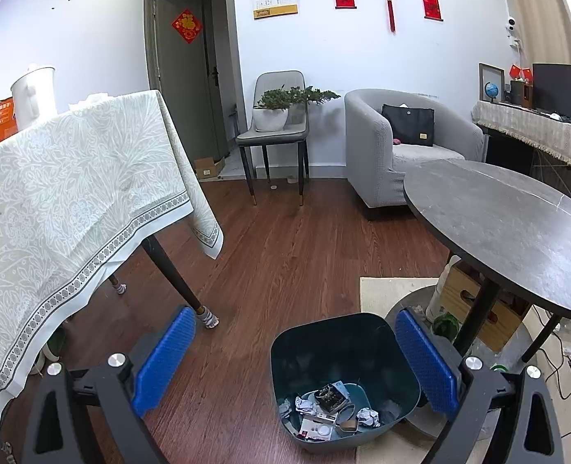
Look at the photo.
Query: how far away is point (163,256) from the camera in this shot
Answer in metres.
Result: Around 0.611 metres.
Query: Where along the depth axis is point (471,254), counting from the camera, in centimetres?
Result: Looks like 19.7 centimetres.
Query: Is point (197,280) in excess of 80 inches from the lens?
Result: No.
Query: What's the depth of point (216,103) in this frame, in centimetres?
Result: 244.6 centimetres.
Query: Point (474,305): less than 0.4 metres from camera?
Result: Yes.
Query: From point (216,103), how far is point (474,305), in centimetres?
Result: Roughly 285.1 centimetres.
